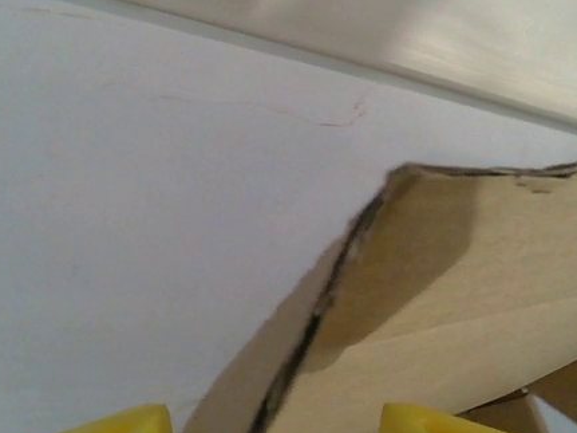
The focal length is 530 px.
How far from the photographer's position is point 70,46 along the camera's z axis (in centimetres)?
35.4

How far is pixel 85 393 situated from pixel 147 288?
0.221 ft

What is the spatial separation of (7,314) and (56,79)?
0.522 feet

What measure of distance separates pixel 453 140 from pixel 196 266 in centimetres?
32.6

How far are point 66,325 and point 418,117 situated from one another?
0.386m

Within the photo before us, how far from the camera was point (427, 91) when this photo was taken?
1.842ft

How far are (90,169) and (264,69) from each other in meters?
0.186

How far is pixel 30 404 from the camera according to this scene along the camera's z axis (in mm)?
244

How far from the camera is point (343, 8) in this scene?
0.474 m

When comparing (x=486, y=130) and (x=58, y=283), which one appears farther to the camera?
(x=486, y=130)

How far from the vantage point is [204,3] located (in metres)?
0.438

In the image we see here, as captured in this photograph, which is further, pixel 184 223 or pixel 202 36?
pixel 202 36

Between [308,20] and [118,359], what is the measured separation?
34.1 centimetres

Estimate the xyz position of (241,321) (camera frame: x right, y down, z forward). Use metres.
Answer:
(-0.029, 0.064, 0.322)

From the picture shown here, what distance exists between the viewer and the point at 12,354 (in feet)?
0.819

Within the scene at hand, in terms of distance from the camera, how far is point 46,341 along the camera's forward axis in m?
0.260

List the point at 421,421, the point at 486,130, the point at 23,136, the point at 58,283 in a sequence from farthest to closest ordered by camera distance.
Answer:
the point at 486,130 > the point at 23,136 > the point at 58,283 > the point at 421,421

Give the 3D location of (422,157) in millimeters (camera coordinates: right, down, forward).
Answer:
(124, -55, 498)

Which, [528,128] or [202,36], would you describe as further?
[528,128]

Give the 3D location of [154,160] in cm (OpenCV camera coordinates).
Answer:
(-8.9, -3.7, 34.6)

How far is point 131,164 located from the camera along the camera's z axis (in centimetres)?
33.5

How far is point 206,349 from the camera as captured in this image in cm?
30.2

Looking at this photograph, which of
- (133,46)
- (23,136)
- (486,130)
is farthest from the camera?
(486,130)
